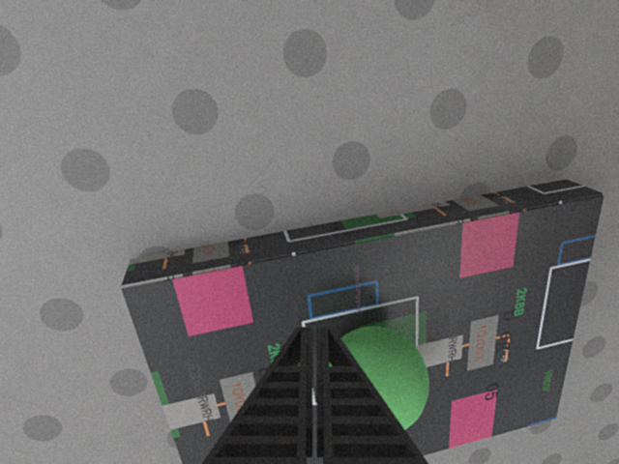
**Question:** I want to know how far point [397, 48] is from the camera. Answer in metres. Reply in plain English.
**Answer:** The camera is separated from point [397, 48] by 0.165 metres.

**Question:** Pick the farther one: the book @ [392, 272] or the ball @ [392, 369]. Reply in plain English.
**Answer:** Of the pair the book @ [392, 272] and the ball @ [392, 369], the one farther out is the book.

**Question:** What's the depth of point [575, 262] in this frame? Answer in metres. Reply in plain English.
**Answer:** In this image, the depth of point [575, 262] is roughly 0.200 metres.

